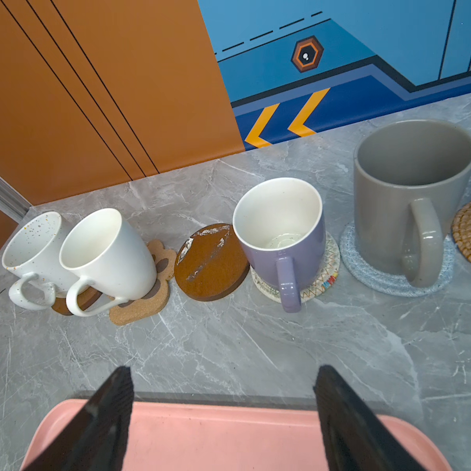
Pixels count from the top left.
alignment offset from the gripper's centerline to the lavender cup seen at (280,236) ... right by 0.069 meters and down by 0.070 meters
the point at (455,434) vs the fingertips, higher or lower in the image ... lower
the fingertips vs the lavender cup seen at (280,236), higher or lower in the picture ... lower
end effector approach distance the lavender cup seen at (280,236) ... 0.227 meters
